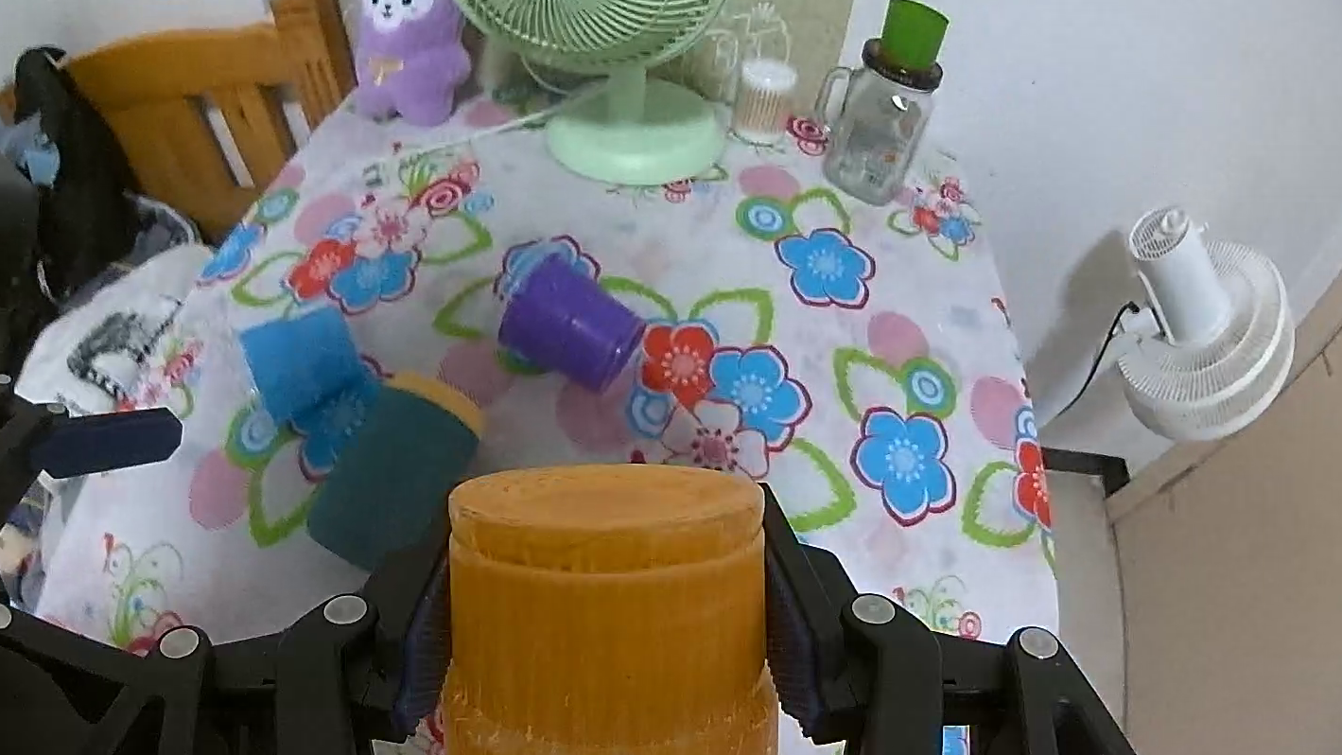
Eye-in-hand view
the purple cup est. width: 7.9 centimeters
the purple cup camera range: 34.2 centimeters
the small container located at (766, 83) range from camera: 49.4 centimeters
